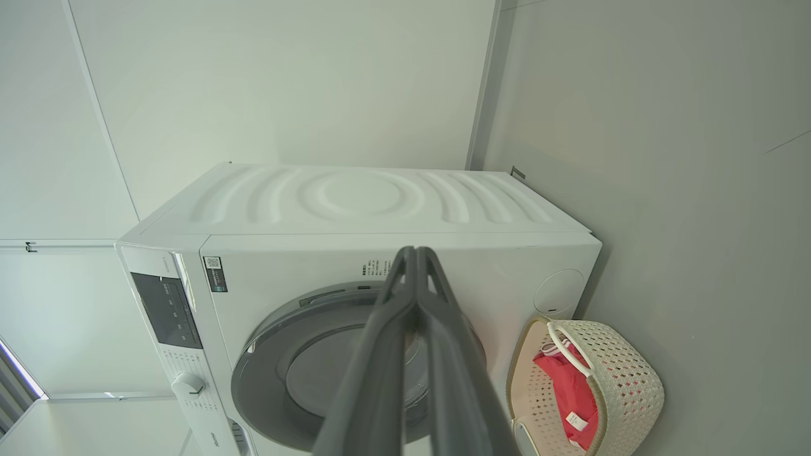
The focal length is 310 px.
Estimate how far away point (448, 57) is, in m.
0.927
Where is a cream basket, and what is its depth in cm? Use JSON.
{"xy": [528, 399], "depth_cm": 66.9}
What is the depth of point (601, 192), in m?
0.614
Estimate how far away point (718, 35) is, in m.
0.403
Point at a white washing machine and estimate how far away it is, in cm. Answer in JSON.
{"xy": [257, 258], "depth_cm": 48.6}
